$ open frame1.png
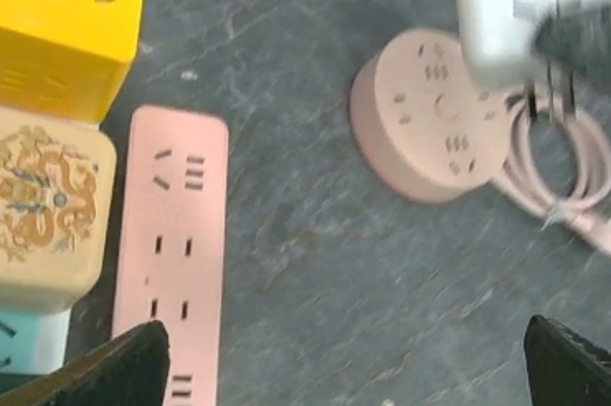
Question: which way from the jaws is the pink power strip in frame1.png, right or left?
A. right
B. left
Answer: B

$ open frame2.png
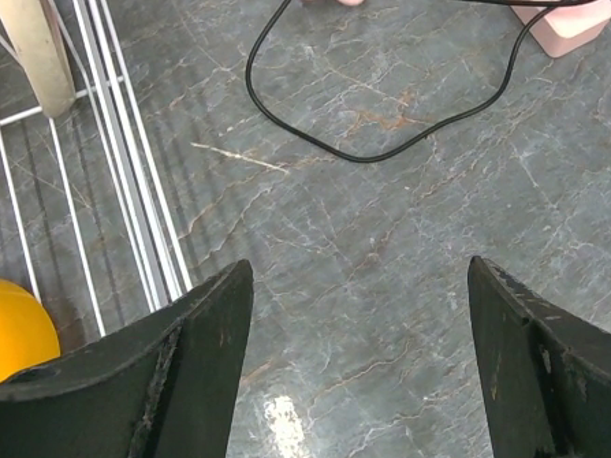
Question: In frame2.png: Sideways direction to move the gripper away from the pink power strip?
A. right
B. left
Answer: B

